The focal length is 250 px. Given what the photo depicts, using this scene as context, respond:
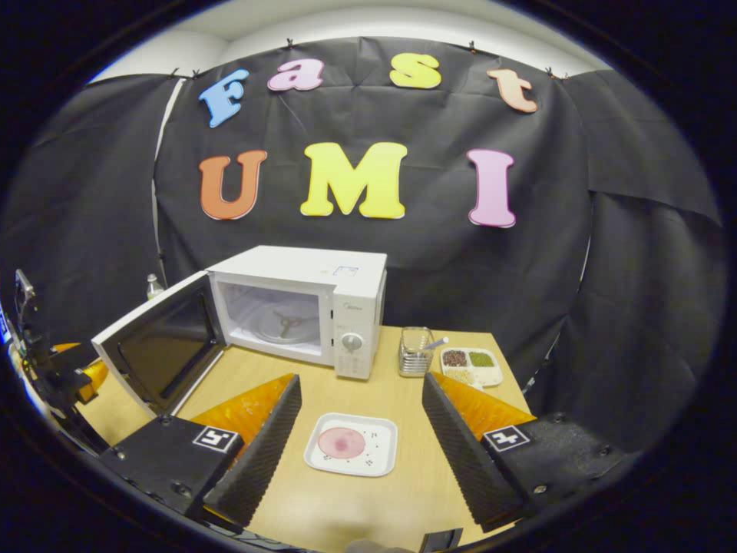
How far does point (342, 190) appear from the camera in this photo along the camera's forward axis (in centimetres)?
80.3

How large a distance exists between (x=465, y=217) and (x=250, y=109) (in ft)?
3.132

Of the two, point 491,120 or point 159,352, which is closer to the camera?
point 159,352

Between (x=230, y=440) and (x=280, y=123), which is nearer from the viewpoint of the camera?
(x=230, y=440)

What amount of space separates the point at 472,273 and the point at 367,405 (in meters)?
0.615

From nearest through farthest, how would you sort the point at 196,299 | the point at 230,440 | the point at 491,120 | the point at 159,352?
the point at 230,440, the point at 159,352, the point at 196,299, the point at 491,120

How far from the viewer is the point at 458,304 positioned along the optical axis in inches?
33.79

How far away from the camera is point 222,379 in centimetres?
45.4

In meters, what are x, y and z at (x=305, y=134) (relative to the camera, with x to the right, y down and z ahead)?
(-0.220, -0.589, 0.733)

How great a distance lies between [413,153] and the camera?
0.741 metres

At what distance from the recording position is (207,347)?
1.620 feet

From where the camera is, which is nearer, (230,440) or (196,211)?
(230,440)

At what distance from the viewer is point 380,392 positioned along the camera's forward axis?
482 mm

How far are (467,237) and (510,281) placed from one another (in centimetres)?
25.1

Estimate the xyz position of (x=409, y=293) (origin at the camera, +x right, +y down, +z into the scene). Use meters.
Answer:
(0.149, 0.070, 0.875)

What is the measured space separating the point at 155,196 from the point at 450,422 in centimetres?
139.1

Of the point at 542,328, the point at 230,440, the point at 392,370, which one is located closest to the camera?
the point at 230,440

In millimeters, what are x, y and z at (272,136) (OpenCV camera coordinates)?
(-336, -583, 706)

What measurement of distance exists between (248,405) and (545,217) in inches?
39.06

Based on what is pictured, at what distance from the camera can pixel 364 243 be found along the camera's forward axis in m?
0.848

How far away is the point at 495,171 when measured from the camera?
69.8cm

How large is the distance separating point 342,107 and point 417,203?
0.508 metres

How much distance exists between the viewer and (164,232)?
0.860 m
